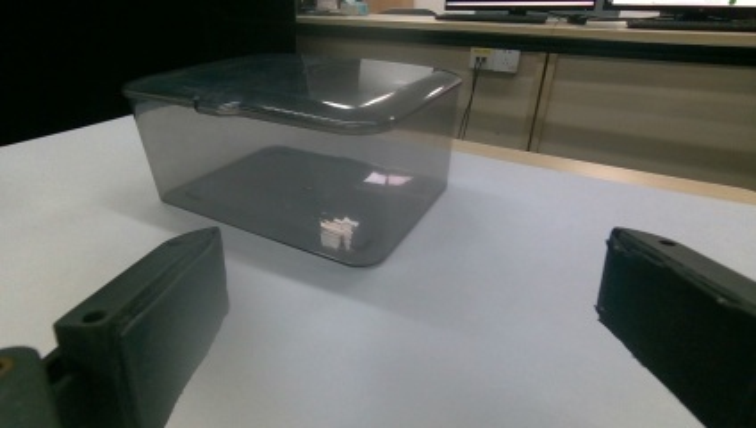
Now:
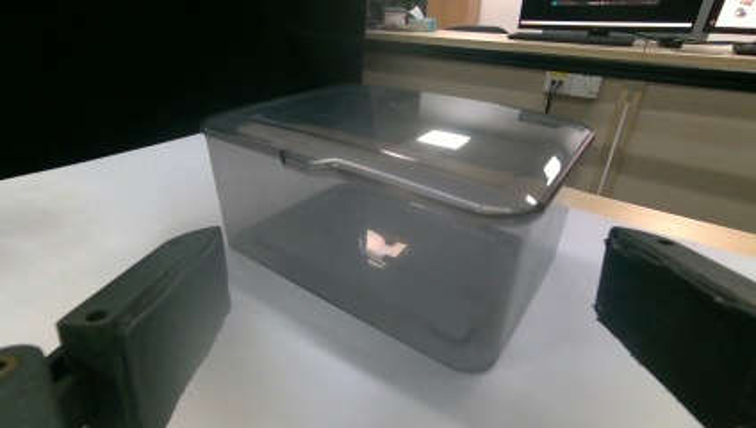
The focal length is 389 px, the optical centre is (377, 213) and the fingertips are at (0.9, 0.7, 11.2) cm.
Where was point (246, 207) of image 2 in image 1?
[176, 165]
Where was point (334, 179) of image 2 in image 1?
[241, 118]
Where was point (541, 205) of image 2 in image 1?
[396, 120]
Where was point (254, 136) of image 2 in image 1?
[171, 92]
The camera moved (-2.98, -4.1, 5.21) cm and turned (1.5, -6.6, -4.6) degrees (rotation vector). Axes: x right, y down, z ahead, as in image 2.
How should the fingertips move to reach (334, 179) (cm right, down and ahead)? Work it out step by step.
Match in image 1: (241, 118)
Lens distortion: small
Corrected for the turn = (241, 118) rotated by (-1.5, 6.6, 4.6) degrees = (297, 123)
Shift in y = 123 - 179 = -56 px
Pixels from centre = 123 - 213 = -90 px
Depth = (focal length * move down - pixels from centre * move ahead) / shift = (389 * (-4.1) - (-90) * 5.21) / (-56) = (-1594.9 - (-468.9)) / (-56) = -1126 / (-56) = 20.1 cm
Right of the camera = (x - centre x) * depth / focal length = (334 - 377) * 20.1 / 389 = -2.2 cm
Down from the camera = (y - centre y) * depth / focal length = (179 - 213) * 20.1 / 389 = -1.8 cm
Offset = (right, down, depth) - fingertips = (-2.2, -1.8, 20.1) - (0.9, 0.7, 11.2) = (-3.1, -2.5, 8.9) cm
Between the fingers? no
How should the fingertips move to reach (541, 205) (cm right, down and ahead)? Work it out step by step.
Match in image 1: (396, 120)
Lens distortion: small
Corrected for the turn = (396, 120) rotated by (-1.5, 6.6, 4.6) degrees = (448, 133)
Shift in x = 448 - 541 = -93 px
Pixels from centre = 448 - 377 = 71 px
Depth = (focal length * move right - pixels from centre * move ahead) / shift = (389 * (-2.98) - 71 * 5.21) / (-93) = (-1159.22 - 369.91) / (-93) = -1529.13 / (-93) = 16.4 cm
Right of the camera = (x - centre x) * depth / focal length = (541 - 377) * 16.4 / 389 = 6.9 cm
Down from the camera = (y - centre y) * depth / focal length = (205 - 213) * 16.4 / 389 = -0.3 cm
Offset = (right, down, depth) - fingertips = (6.9, -0.3, 16.4) - (0.9, 0.7, 11.2) = (6.0, -1.0, 5.2) cm
Between the fingers? no
